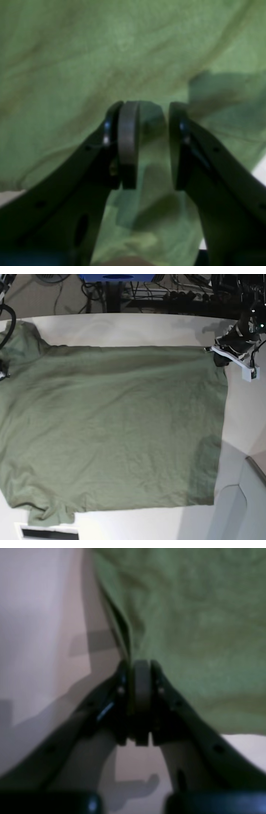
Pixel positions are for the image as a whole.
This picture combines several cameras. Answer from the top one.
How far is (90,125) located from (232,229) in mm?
108

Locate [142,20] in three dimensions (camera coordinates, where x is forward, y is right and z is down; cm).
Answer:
(11.5, 0.5, -6.4)

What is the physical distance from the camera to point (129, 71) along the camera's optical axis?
4.90 inches

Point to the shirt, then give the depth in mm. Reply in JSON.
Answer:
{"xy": [24, 73], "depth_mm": 146}

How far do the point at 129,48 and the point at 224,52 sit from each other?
55mm

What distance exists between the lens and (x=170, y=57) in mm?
111

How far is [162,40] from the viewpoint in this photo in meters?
0.111

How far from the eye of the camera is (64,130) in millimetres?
147

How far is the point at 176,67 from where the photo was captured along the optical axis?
0.112 m

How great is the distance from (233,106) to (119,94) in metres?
0.069

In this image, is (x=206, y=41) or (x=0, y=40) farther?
(x=0, y=40)

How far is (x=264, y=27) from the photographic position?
10.1cm

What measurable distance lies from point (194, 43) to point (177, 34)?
1.0 cm

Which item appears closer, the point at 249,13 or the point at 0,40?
the point at 249,13

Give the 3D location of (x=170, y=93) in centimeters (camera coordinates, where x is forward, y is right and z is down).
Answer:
(11.8, 2.3, -2.4)

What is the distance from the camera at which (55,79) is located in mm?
144

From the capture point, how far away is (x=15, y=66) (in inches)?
5.82
